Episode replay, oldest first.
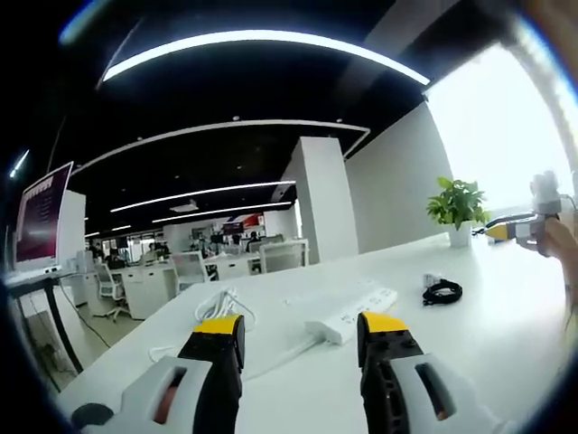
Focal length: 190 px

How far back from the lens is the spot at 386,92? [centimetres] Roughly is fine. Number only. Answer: 202
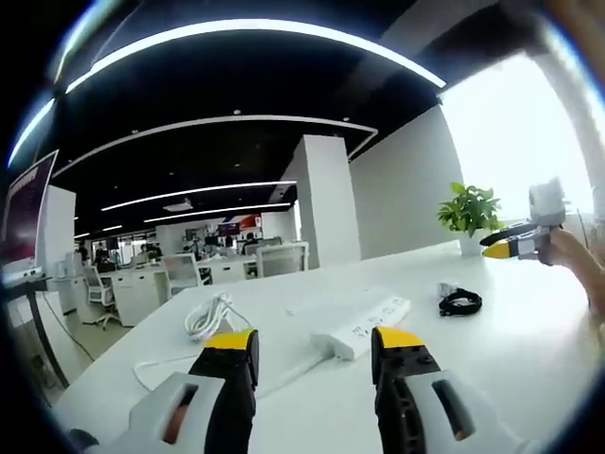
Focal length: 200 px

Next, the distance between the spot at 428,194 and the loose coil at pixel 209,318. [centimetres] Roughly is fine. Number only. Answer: 286
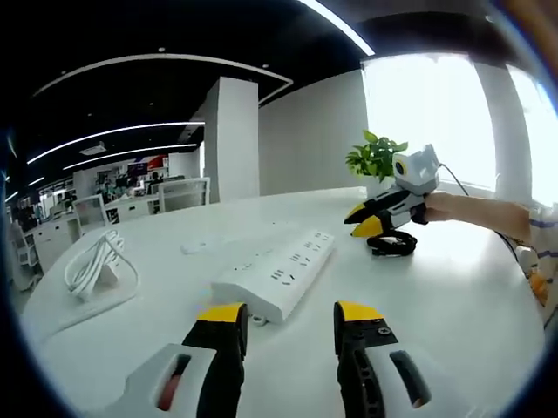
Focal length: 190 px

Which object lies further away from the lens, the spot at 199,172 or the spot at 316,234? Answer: spot at 199,172
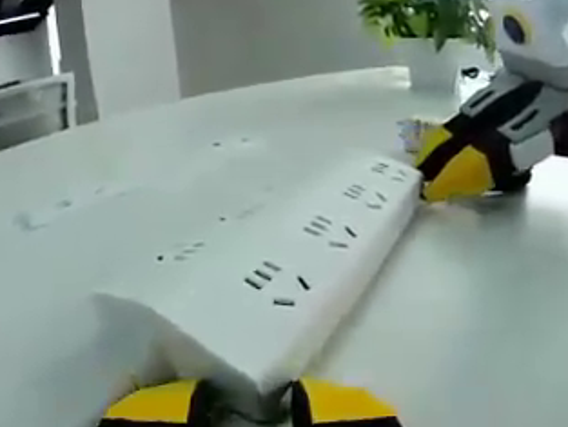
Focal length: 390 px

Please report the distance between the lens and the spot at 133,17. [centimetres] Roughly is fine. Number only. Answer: 240
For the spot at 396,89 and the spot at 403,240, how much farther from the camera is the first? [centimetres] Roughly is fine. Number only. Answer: 61
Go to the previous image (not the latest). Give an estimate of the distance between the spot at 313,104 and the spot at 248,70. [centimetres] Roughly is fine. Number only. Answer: 122
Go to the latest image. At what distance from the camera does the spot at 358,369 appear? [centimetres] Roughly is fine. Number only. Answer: 13
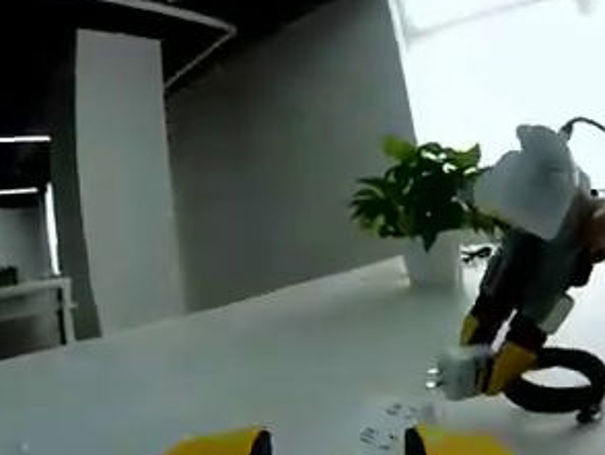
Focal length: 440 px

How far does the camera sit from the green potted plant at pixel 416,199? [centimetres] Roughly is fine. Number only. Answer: 94
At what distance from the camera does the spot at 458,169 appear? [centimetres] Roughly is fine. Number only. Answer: 95
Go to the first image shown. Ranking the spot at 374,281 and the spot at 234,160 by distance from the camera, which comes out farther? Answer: spot at 234,160
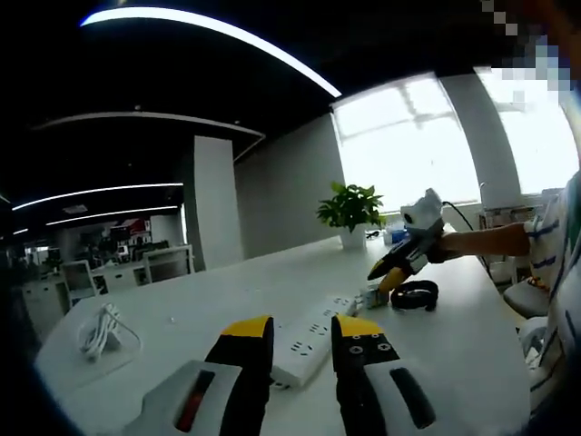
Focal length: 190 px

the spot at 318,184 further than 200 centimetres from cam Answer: yes
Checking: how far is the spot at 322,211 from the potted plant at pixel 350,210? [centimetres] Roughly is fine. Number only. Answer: 21
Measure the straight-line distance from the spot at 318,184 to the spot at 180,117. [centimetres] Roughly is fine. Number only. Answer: 226
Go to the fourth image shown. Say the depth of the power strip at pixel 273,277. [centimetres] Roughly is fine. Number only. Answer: 14
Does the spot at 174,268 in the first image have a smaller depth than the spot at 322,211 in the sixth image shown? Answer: no
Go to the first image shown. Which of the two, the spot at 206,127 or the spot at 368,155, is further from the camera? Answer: spot at 368,155
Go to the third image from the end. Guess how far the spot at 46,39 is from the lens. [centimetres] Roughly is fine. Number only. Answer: 434
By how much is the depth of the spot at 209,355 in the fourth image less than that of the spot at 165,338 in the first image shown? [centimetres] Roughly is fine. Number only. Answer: 19
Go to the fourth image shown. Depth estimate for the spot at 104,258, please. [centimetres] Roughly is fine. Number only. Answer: 22
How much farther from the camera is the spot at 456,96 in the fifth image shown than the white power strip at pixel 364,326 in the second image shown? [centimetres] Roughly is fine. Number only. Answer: 209
